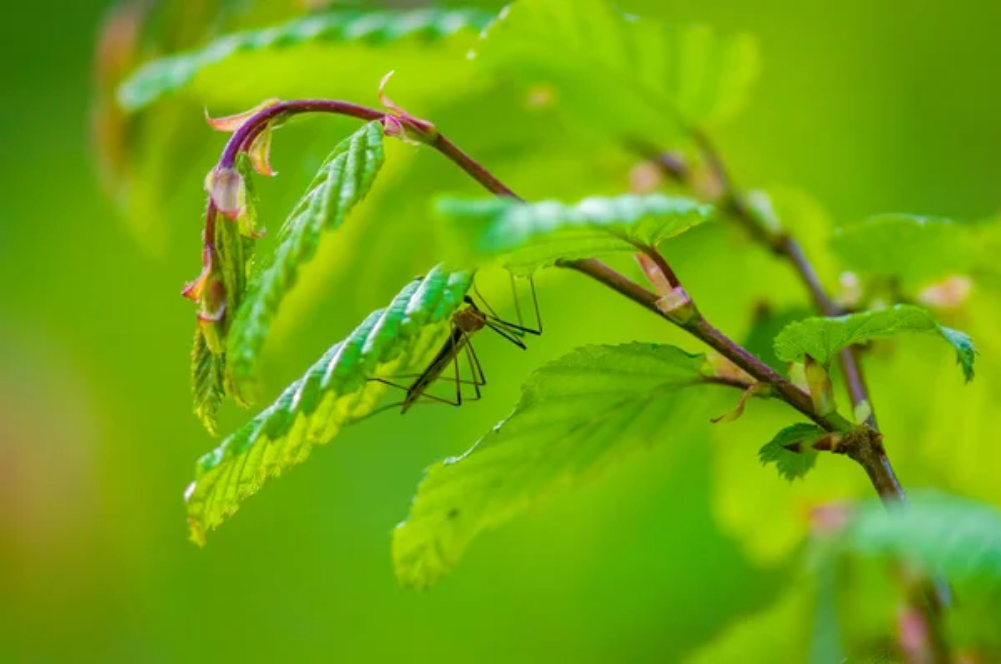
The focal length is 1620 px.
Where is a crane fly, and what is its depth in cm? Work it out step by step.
Pixel: (464, 347)
Opposite edges: (381, 409), (534, 289)
Span in the image = √((534 - 381)² + (409 - 289)²) = 194 px
Real span ≈ 2.9 cm
Depth = focal length · real span / span in the image = 1620 · 2.9 / 194 = 24.2 cm
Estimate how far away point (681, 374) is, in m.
0.190
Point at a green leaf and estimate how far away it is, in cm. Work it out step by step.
Pixel: (296, 35)
Opposite edges: (119, 89), (486, 12)
Span in the image = √((486 - 119)² + (89 - 12)²) = 375 px
Real span ≈ 5.5 cm
Depth = focal length · real span / span in the image = 1620 · 5.5 / 375 = 23.8 cm
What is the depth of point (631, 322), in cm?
31.7
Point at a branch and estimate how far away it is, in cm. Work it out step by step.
Pixel: (641, 296)
Opposite edges: (271, 105), (946, 591)
Span in the image = √((946 - 271)² + (591 - 105)²) = 832 px
Real span ≈ 9.3 cm
Depth = focal length · real span / span in the image = 1620 · 9.3 / 832 = 18.1 cm
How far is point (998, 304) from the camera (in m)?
0.249
